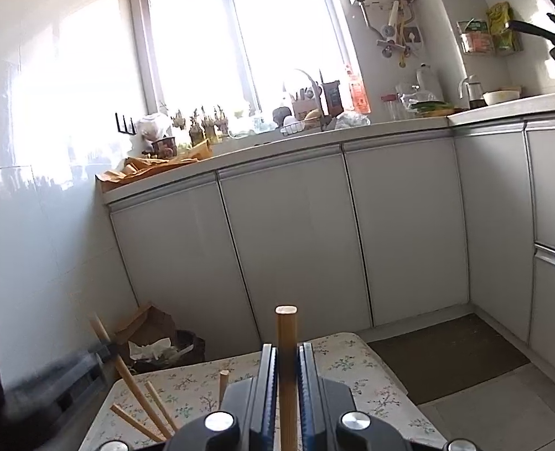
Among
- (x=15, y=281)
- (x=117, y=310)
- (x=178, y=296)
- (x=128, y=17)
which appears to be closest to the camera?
(x=15, y=281)

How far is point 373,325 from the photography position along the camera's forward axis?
1.138 meters

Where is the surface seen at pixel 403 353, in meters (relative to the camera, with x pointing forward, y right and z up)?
(1.065, 0.439, -0.434)

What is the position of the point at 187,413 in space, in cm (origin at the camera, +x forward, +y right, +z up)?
(54.4, -16.9, -34.0)

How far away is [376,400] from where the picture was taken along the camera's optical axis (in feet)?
1.573

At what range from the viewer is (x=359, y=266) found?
43.31 inches

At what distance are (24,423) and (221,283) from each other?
39.69 inches

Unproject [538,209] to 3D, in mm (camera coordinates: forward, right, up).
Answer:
(669, 645, 64)

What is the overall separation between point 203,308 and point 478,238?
3.157 ft

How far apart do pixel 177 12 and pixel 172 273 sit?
1475 millimetres

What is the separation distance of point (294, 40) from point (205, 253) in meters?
1.229

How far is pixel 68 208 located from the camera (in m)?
0.840

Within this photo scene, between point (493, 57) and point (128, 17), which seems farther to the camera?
point (128, 17)

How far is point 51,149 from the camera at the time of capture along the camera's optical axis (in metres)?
0.794

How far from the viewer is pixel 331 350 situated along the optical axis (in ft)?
2.149

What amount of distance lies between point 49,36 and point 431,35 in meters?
1.598

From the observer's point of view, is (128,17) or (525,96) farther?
(128,17)

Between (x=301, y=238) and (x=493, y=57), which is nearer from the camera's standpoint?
(x=301, y=238)

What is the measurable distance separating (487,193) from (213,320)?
987mm

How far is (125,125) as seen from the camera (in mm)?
1338

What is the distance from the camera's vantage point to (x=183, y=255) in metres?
1.087

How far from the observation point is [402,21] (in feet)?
4.583

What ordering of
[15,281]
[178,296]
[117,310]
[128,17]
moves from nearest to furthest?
[15,281]
[117,310]
[178,296]
[128,17]
